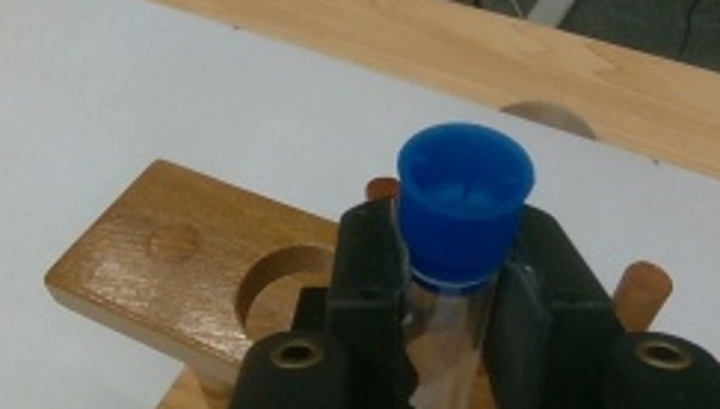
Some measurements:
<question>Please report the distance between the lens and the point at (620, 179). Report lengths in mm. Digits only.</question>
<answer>246</answer>
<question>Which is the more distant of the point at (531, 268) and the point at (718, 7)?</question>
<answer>point at (718, 7)</answer>
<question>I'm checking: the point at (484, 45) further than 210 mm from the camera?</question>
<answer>yes</answer>
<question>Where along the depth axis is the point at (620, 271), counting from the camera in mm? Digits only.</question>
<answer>218</answer>
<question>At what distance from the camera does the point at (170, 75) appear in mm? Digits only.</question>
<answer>294</answer>
